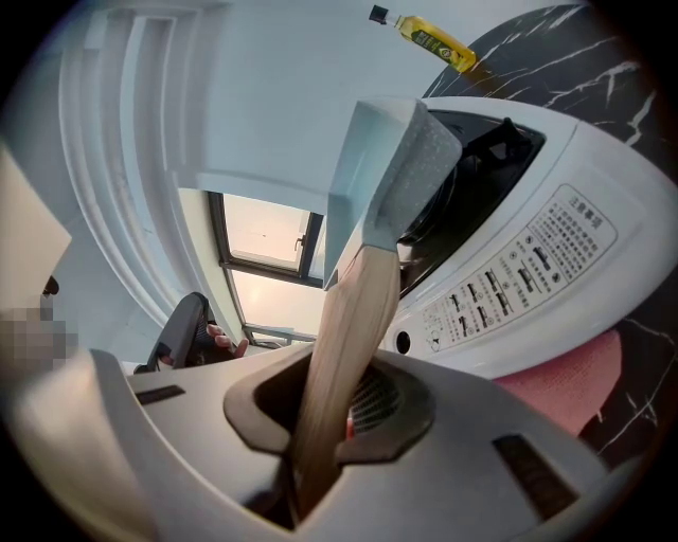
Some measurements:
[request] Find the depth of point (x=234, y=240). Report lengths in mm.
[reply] 1406 mm
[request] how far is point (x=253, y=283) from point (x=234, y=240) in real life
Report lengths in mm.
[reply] 660 mm
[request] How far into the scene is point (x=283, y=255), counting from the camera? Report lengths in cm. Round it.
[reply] 158 cm
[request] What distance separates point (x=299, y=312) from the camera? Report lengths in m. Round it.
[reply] 2.41 m
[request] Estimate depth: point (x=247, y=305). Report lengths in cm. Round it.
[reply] 228 cm
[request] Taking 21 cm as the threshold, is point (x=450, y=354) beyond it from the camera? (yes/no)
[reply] no
